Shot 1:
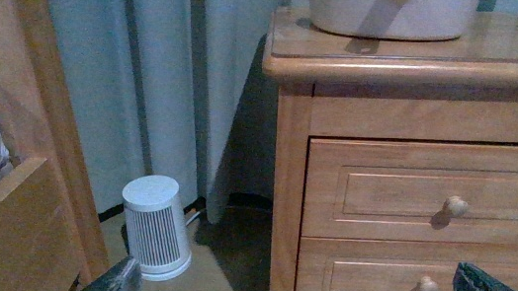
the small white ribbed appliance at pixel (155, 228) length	22.5 cm.
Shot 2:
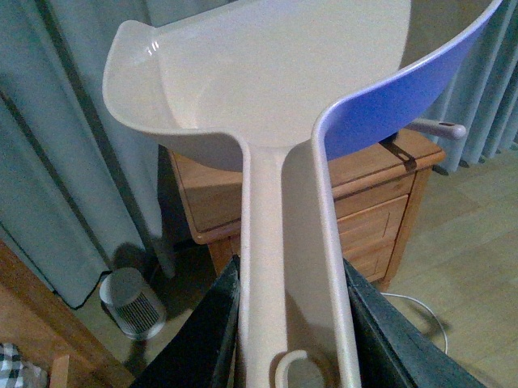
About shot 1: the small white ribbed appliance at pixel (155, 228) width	12.4 cm.
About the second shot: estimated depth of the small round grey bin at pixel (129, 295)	81.9 cm.
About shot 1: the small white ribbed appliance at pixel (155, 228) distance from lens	78.7 cm.
